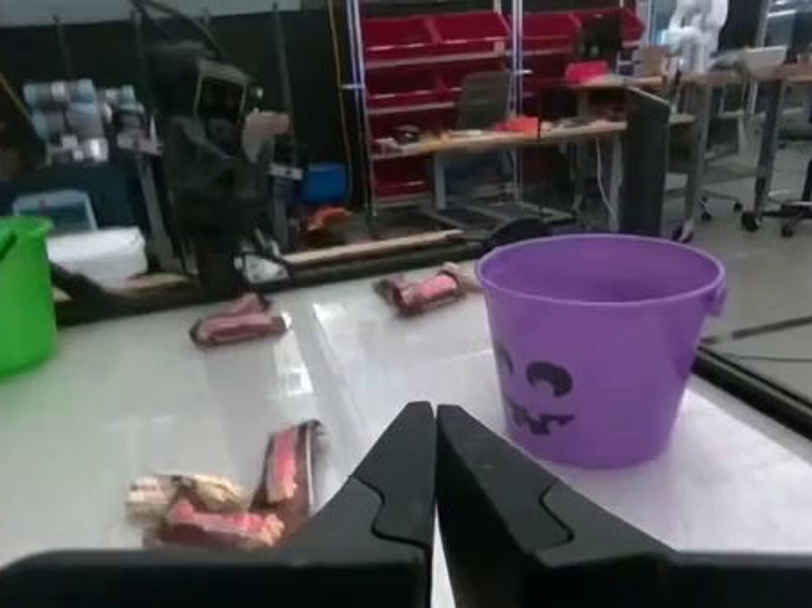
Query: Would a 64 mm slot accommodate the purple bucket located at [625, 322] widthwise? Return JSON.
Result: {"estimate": false}
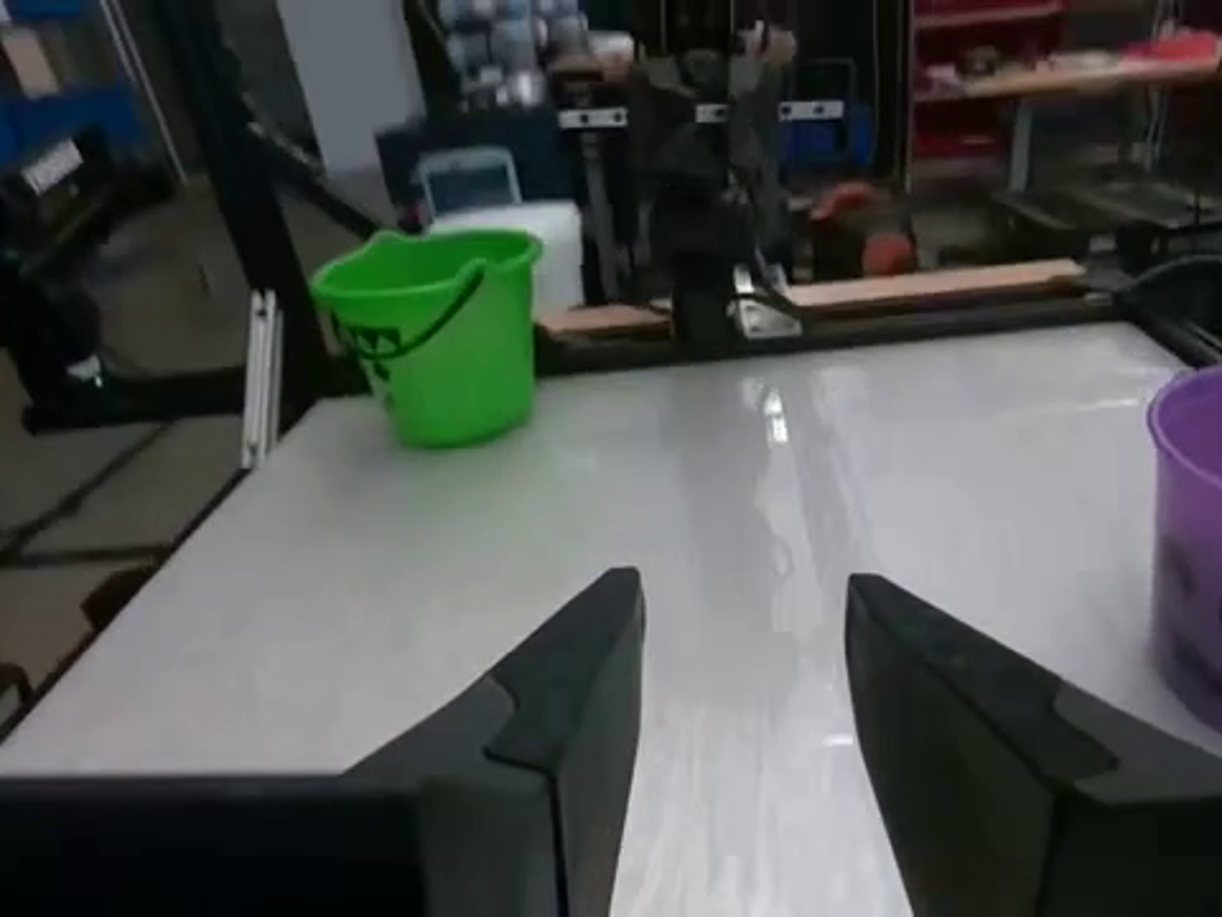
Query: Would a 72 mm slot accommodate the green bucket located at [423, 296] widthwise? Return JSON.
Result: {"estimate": false}
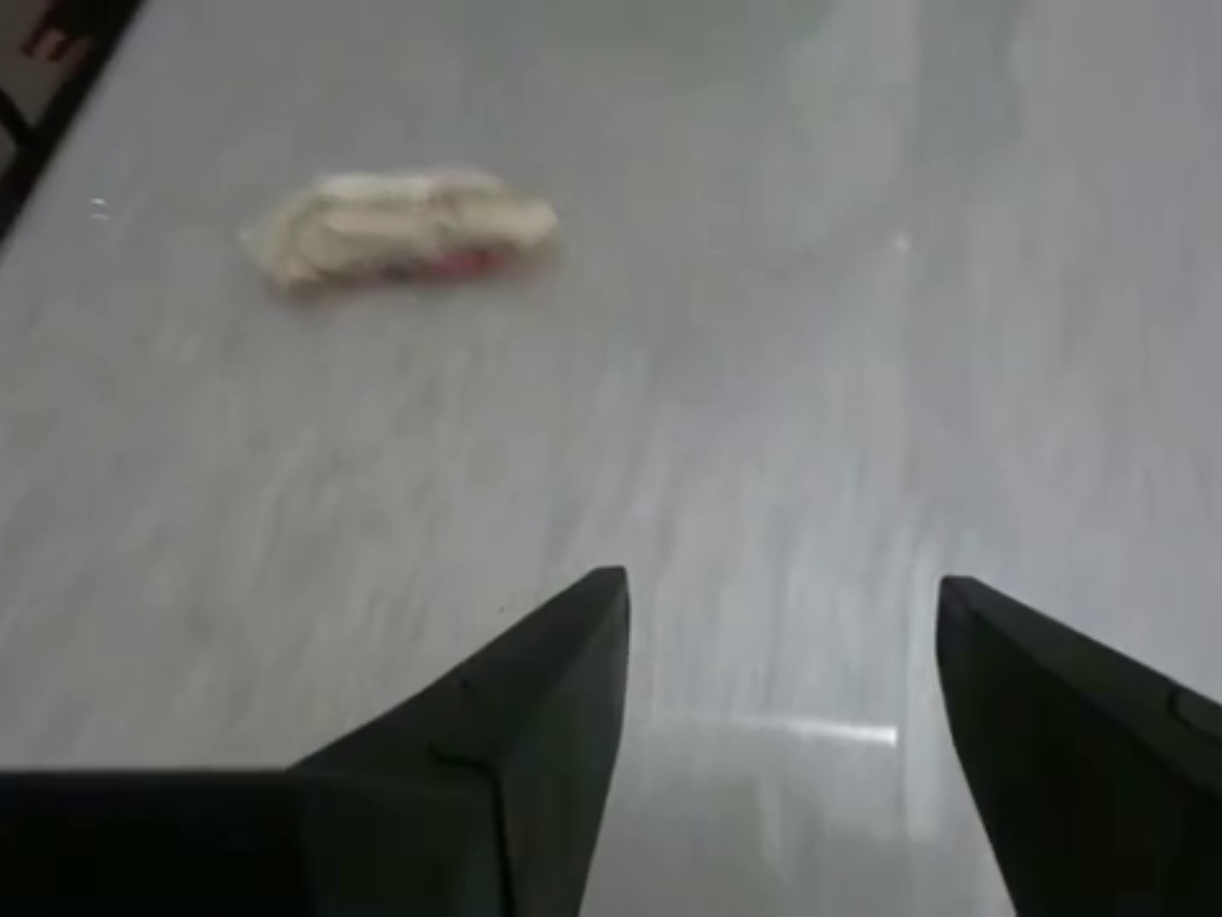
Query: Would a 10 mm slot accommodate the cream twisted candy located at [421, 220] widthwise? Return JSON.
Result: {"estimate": false}
